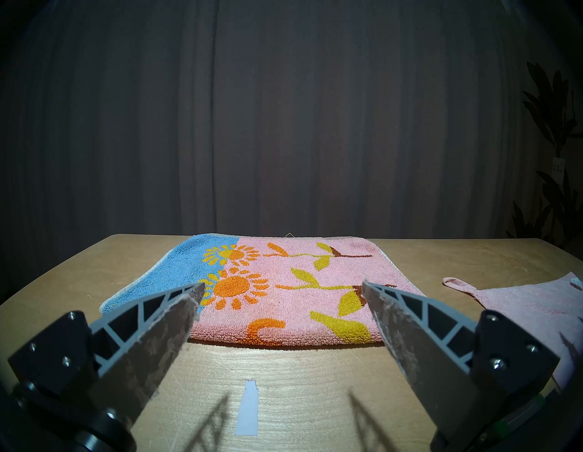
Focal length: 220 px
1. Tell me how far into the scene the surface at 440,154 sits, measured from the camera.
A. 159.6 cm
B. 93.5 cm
B.
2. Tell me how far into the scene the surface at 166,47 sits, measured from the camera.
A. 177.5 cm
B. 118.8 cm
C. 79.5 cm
C.
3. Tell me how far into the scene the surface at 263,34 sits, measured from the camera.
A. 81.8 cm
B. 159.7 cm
A.
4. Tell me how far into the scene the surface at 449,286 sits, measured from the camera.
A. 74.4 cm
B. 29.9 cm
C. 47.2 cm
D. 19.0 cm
B.
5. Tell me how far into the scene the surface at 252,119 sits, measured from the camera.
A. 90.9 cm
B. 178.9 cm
A.
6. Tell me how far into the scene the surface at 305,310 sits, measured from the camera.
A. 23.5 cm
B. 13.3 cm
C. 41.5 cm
A.
